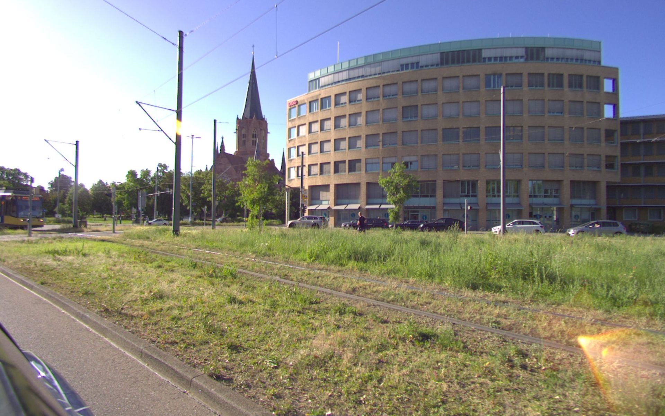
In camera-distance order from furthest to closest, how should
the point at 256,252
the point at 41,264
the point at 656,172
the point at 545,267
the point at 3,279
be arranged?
the point at 656,172 > the point at 256,252 > the point at 41,264 > the point at 3,279 > the point at 545,267

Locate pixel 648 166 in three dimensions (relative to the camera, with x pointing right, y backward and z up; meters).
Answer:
(46.45, -50.04, 5.63)

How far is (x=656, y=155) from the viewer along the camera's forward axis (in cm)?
4989

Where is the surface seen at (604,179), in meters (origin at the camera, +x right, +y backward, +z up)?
(37.63, -46.84, 3.66)

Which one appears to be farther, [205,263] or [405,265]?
[205,263]

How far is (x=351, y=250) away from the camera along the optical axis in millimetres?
9927

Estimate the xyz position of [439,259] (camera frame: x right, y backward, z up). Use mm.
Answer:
(2987, -9234, -1360)

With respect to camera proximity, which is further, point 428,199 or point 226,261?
point 428,199

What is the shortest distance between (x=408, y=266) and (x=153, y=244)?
46.2 ft

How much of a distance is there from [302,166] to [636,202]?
4949cm

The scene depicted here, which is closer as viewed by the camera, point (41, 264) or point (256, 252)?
point (41, 264)

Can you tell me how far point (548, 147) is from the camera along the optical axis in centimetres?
4607

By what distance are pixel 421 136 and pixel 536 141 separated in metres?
15.0

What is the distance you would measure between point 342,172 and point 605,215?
36.5m

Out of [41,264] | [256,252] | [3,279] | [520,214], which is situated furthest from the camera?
[520,214]

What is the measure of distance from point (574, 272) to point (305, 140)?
177 ft

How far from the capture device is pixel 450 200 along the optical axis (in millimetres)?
48019

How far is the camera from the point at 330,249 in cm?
1074

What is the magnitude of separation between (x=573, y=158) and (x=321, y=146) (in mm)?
35683

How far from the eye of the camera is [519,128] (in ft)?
153

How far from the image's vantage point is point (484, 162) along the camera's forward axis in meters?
46.7

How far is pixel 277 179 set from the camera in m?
21.4

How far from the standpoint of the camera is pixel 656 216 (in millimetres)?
50121
